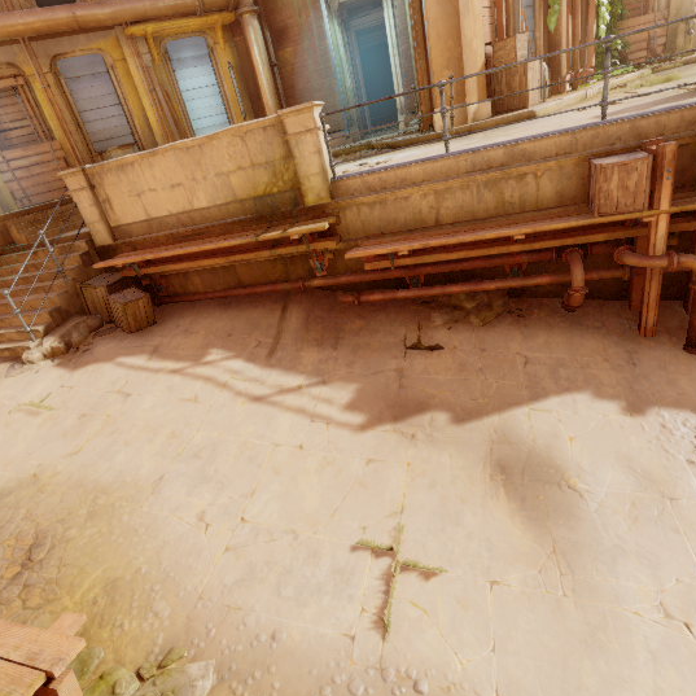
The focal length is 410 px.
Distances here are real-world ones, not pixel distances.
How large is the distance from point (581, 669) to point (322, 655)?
1.90 m

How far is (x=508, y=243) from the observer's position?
6.26m

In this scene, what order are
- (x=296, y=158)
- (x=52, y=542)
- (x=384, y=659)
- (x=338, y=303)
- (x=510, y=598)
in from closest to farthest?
(x=384, y=659), (x=510, y=598), (x=52, y=542), (x=296, y=158), (x=338, y=303)

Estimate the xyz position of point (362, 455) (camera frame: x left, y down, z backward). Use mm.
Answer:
(-160, 1285, -5102)

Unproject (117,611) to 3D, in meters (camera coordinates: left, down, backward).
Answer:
(2.02, 2.29, -3.66)

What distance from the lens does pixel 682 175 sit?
18.3 ft

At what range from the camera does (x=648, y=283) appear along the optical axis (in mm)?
5751

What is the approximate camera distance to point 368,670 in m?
3.24

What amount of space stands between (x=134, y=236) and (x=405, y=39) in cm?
933

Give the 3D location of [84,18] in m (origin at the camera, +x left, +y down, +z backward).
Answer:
(6.64, -8.31, -9.72)

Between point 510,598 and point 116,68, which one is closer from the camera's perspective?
point 510,598

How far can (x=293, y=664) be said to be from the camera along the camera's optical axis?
329 cm

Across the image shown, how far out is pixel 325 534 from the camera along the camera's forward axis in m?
4.27

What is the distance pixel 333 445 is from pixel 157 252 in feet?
16.2

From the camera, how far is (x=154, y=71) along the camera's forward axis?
37.5 ft

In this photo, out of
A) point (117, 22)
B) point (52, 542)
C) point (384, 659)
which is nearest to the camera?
point (384, 659)

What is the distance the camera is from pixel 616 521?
4189 millimetres

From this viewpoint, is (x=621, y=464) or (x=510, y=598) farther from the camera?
(x=621, y=464)

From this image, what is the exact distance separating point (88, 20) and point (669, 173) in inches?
512

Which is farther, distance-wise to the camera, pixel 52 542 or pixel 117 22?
pixel 117 22

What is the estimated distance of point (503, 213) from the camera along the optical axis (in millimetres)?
6293

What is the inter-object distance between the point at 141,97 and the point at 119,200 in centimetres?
606

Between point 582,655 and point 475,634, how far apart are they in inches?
30.0
